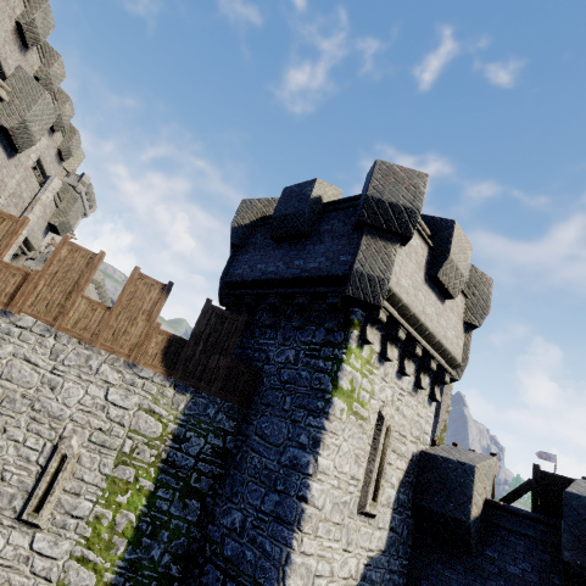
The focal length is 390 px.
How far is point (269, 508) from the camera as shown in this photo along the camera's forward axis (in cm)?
815

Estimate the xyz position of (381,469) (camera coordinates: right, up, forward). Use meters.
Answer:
(2.00, -4.03, 9.58)

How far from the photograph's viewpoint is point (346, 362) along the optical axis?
890 centimetres

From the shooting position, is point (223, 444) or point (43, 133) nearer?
point (223, 444)

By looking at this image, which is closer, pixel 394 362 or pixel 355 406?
pixel 355 406

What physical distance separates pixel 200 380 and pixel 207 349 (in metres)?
0.79

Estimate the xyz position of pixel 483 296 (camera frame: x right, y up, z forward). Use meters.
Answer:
(5.91, -0.05, 12.99)

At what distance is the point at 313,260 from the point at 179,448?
18.4 feet

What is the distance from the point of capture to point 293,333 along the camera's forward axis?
10.2 m

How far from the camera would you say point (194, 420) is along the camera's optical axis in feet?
30.6

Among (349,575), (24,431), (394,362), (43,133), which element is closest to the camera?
(24,431)

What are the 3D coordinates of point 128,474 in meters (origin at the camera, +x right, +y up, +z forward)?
(-3.64, -3.96, 8.55)

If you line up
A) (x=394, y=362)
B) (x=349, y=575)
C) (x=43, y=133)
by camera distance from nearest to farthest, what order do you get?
(x=349, y=575) < (x=394, y=362) < (x=43, y=133)

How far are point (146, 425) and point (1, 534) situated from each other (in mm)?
3241

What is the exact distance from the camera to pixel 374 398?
9648 millimetres

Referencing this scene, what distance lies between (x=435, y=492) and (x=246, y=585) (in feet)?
16.7

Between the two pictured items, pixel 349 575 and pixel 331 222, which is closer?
pixel 349 575

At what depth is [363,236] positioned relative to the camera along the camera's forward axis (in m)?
9.46

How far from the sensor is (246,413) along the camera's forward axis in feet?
32.0

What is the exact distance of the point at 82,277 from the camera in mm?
9138

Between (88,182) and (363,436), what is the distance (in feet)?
215

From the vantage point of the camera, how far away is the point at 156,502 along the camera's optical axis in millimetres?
8620

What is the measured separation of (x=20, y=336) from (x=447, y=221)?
446 inches
